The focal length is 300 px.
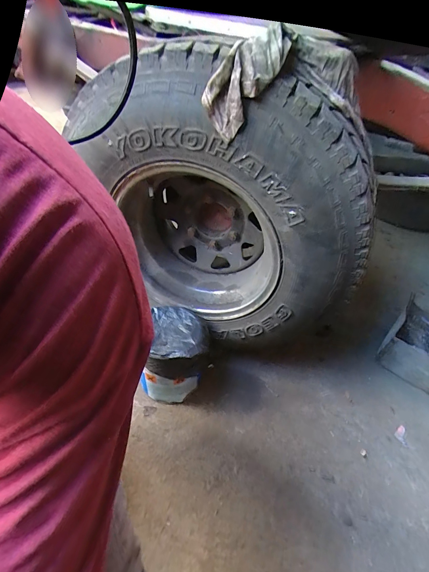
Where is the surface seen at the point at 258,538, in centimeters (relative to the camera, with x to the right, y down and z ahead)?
(9.0, 52.1, 62.0)

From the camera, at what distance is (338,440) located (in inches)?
30.83

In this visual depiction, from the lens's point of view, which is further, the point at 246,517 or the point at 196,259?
the point at 196,259

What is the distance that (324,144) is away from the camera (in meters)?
0.485

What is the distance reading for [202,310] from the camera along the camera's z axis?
32.19 inches

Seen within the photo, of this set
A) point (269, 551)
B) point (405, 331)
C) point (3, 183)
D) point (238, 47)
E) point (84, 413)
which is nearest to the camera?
point (3, 183)

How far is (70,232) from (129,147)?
0.464 metres

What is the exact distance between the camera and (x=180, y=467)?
0.700 m

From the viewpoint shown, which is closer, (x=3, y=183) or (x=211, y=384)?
(x=3, y=183)

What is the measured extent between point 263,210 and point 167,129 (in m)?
0.214

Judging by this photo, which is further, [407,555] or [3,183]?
[407,555]

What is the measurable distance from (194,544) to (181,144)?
0.764 metres

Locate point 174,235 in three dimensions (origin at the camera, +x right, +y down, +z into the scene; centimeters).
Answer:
(-11.2, -14.2, 84.7)

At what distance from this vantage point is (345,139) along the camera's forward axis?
0.491 m

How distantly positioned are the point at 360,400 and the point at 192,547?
0.569 meters

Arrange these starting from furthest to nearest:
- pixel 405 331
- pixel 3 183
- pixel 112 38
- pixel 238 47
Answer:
1. pixel 405 331
2. pixel 112 38
3. pixel 238 47
4. pixel 3 183

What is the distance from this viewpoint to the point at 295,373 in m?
0.903

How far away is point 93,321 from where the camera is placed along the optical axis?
153mm

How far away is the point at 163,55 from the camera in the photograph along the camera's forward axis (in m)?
0.456

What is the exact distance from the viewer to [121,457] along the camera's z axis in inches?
8.95

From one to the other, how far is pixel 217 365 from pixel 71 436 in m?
0.779

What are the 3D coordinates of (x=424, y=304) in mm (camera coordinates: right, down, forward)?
(870, 78, 1244)

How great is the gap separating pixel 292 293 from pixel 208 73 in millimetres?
432
